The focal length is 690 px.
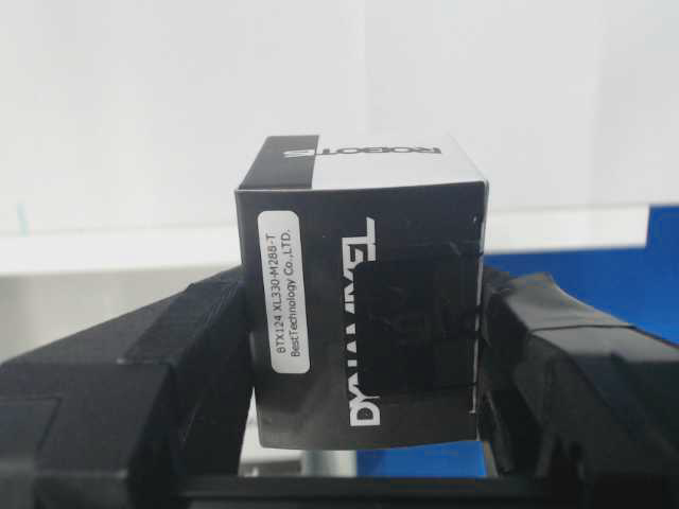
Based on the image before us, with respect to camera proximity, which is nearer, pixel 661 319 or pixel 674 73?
pixel 674 73

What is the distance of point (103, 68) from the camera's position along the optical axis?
0.810 ft

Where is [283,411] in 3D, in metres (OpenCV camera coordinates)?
(-0.011, 0.031, 0.144)

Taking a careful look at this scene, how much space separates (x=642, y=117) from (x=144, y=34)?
0.178 meters

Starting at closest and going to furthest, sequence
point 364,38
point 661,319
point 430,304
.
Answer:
point 430,304 → point 364,38 → point 661,319

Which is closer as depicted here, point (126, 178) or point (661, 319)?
point (126, 178)

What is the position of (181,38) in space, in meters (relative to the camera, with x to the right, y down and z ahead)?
(-0.054, -0.079, 0.241)

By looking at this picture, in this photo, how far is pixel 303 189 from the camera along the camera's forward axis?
4.79 inches

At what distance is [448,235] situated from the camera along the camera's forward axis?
125mm

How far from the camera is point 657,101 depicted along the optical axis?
0.242m

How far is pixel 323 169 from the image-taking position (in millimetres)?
135

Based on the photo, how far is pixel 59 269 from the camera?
0.897 ft

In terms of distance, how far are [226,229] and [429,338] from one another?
0.144 m

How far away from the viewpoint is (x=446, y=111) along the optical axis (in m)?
0.245

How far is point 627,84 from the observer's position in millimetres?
241

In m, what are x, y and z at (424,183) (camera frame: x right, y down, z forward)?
(0.016, -0.014, 0.122)

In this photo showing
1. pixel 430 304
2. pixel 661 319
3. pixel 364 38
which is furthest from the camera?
pixel 661 319

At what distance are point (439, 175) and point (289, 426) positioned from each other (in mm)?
61

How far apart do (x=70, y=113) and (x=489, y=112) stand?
0.501 ft

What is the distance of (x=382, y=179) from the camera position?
0.125 meters

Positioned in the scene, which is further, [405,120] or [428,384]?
[405,120]

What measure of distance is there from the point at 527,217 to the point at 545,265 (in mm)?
90
